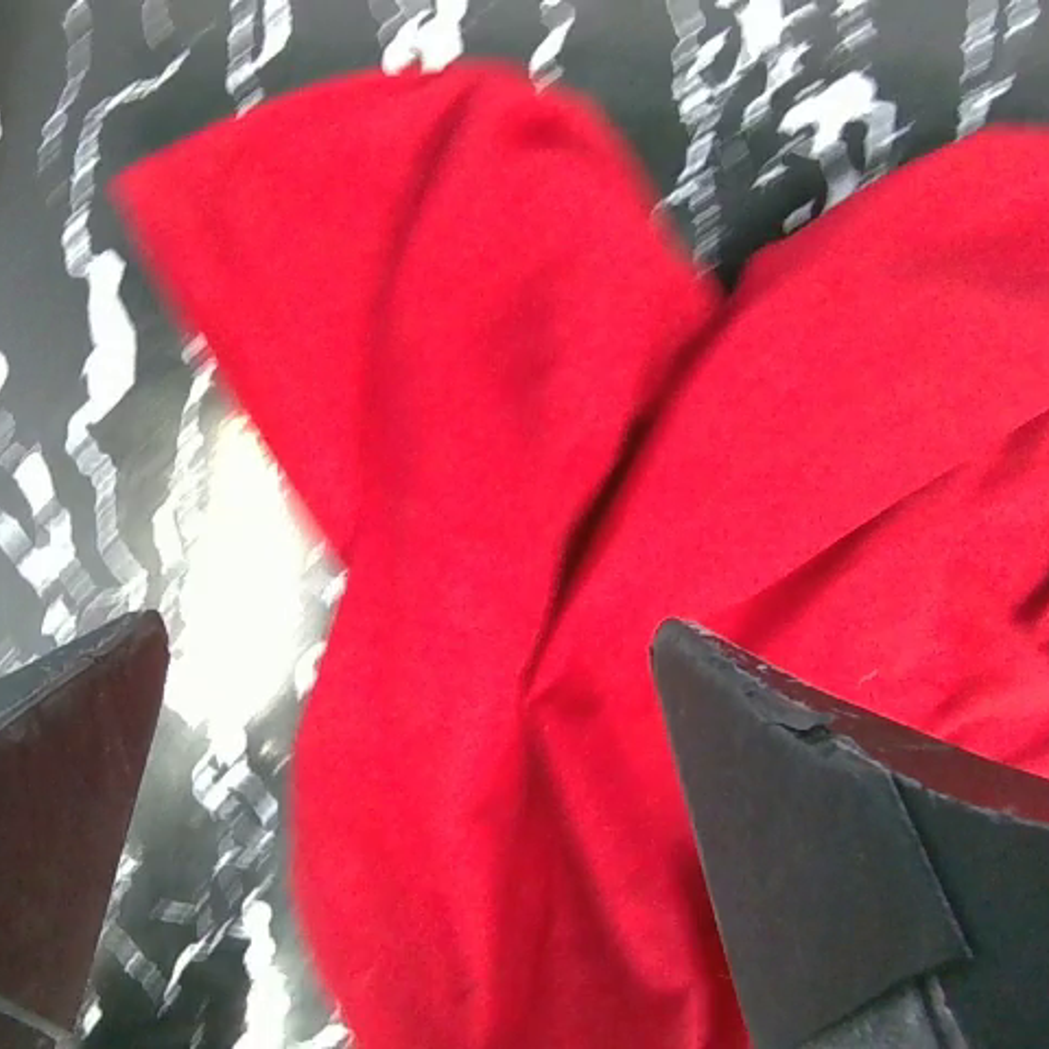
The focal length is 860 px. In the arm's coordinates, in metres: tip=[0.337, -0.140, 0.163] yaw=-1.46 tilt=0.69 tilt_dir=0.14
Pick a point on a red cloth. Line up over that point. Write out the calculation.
Red cloth: pixel (551, 449)
Going straight down, the gripper lands at: (420, 530)
Offset right in the image ≈ 0.038 m
Offset up in the image ≈ 0.026 m
Image right, in the arm's axes = (cos(yaw), sin(yaw)) = (cos(-1.46), sin(-1.46)) = (0.111, -0.994)
Image up, in the arm's axes = (-sin(yaw), cos(yaw)) = (0.994, 0.111)
Move = offset right × image right + offset up × image up = 0.038 × (0.111, -0.994) + 0.026 × (0.994, 0.111) = (0.030, -0.035) m
New position = tip + move = (0.337, -0.140) + (0.030, -0.035) = (0.367, -0.175) m
Length of the move = √(0.030² + (-0.035)²) = 0.046 m
Lined up already (within 0.02 m)? 0.046 ≥ 0.02, so no
